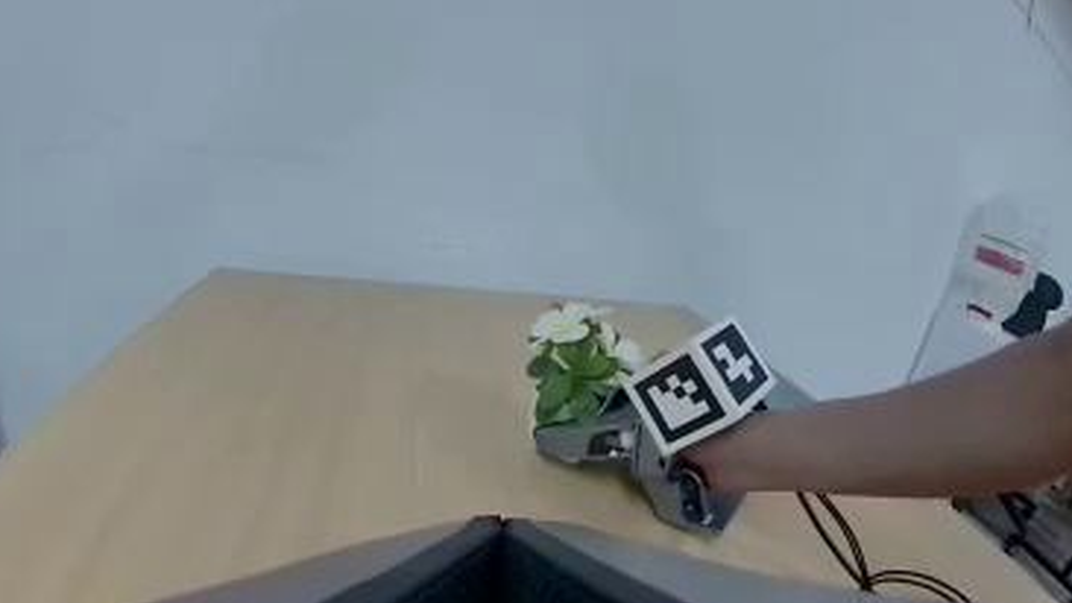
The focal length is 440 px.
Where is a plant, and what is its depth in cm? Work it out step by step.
Position in the image: (584, 361)
Endpoints: (585, 305), (585, 422)
Size in the image = 422 - 305 = 117 px
Real size ≈ 10.5 cm
Depth = focal length * real size / size in the image = 440 * 10.5 / 117 = 39.5 cm
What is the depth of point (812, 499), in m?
0.394
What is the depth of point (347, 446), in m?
0.387
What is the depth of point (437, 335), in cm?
65.0
